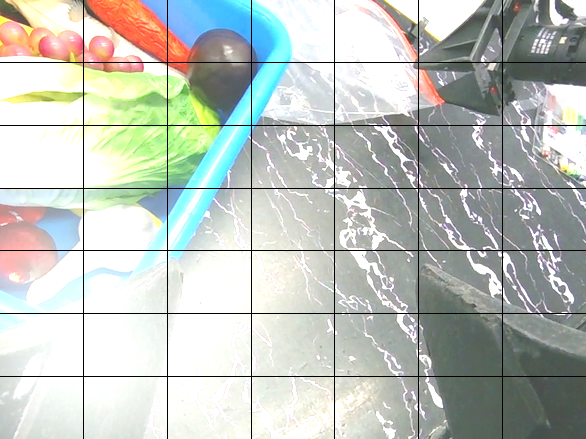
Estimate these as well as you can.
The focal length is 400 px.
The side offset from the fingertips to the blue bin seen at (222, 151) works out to 0.052 metres to the left.
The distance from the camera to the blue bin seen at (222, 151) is 0.268 metres.
